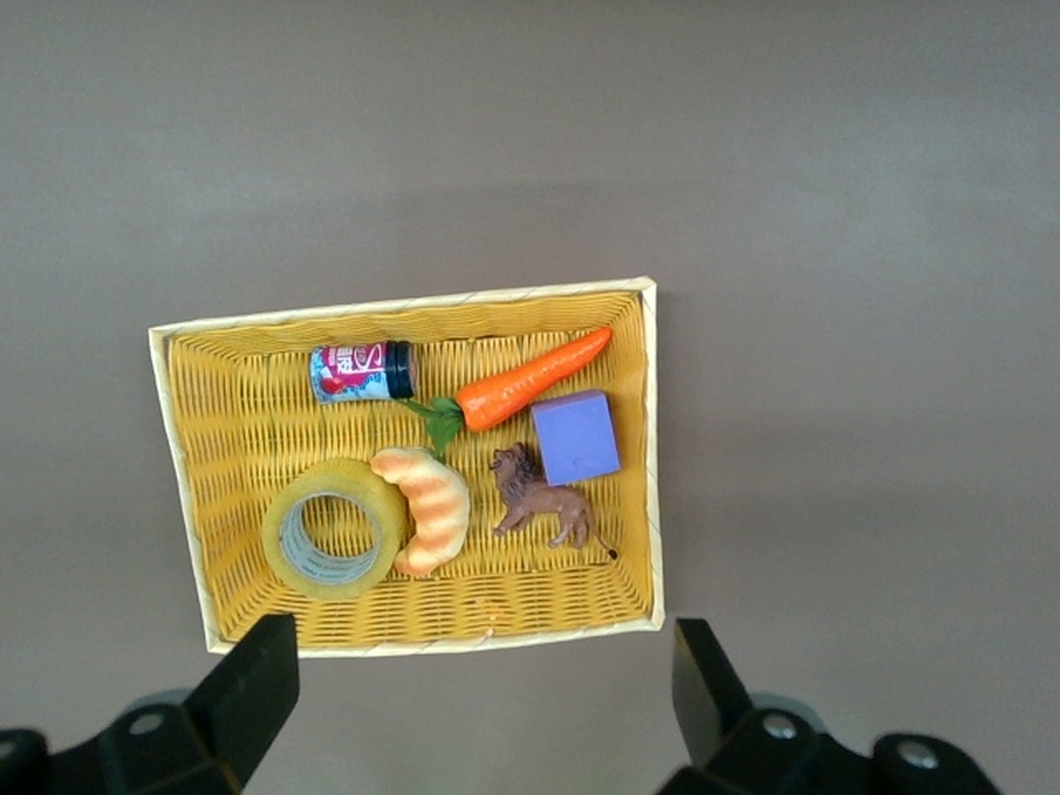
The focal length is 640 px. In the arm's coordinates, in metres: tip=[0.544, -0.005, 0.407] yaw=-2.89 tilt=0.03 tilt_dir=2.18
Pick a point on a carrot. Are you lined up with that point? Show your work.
Carrot: pixel (494, 398)
Where the gripper would land: (511, 406)
Error right in the picture ≈ -0.013 m
Error up in the picture ≈ 0.006 m
Picture right, in the arm's axes = (cos(yaw), sin(yaw)) = (cos(-2.89), sin(-2.89)) = (-0.969, -0.249)
Picture up, in the arm's axes = (-sin(yaw), cos(yaw)) = (0.249, -0.969)
Move = error right × picture right + error up × picture up = -0.013 × (-0.969, -0.249) + 0.006 × (0.249, -0.969) = (0.014, -0.003) m
Target = tip + move = (0.544, -0.005) + (0.014, -0.003) = (0.558, -0.008) m
Length of the move = √(0.014² + (-0.003)²) = 0.014 m
Lined up (within 0.02 m)? 0.014 < 0.02, so yes
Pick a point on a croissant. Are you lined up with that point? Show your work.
Croissant: pixel (439, 497)
Where the gripper would land: (511, 406)
Error right in the picture ≈ -0.061 m
Error up in the picture ≈ -0.076 m
Picture right, in the arm's axes = (cos(yaw), sin(yaw)) = (cos(-2.89), sin(-2.89)) = (-0.969, -0.249)
Picture up, in the arm's axes = (-sin(yaw), cos(yaw)) = (0.249, -0.969)
Move = error right × picture right + error up × picture up = -0.061 × (-0.969, -0.249) + (-0.076) × (0.249, -0.969) = (0.040, 0.089) m
Target = tip + move = (0.544, -0.005) + (0.040, 0.089) = (0.584, 0.084) m
Length of the move = √(0.040² + 0.089²) = 0.098 m
Lined up (within 0.02 m)? 0.098 ≥ 0.02, so no
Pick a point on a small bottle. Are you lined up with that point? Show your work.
Small bottle: pixel (376, 371)
Where the gripper would land: (511, 406)
Error right in the picture ≈ -0.104 m
Error up in the picture ≈ 0.032 m
Picture right, in the arm's axes = (cos(yaw), sin(yaw)) = (cos(-2.89), sin(-2.89)) = (-0.969, -0.249)
Picture up, in the arm's axes = (-sin(yaw), cos(yaw)) = (0.249, -0.969)
Move = error right × picture right + error up × picture up = -0.104 × (-0.969, -0.249) + 0.032 × (0.249, -0.969) = (0.109, -0.005) m
Target = tip + move = (0.544, -0.005) + (0.109, -0.005) = (0.653, -0.010) m
Length of the move = √(0.109² + (-0.005)²) = 0.109 m
Lined up (within 0.02 m)? 0.109 ≥ 0.02, so no
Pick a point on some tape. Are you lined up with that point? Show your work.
Tape: pixel (322, 575)
Where the gripper would land: (511, 406)
Error right in the picture ≈ -0.164 m
Error up in the picture ≈ -0.143 m
Picture right, in the arm's axes = (cos(yaw), sin(yaw)) = (cos(-2.89), sin(-2.89)) = (-0.969, -0.249)
Picture up, in the arm's axes = (-sin(yaw), cos(yaw)) = (0.249, -0.969)
Move = error right × picture right + error up × picture up = -0.164 × (-0.969, -0.249) + (-0.143) × (0.249, -0.969) = (0.123, 0.179) m
Target = tip + move = (0.544, -0.005) + (0.123, 0.179) = (0.667, 0.174) m
Length of the move = √(0.123² + 0.179²) = 0.217 m
Lined up (within 0.02 m)? 0.217 ≥ 0.02, so no
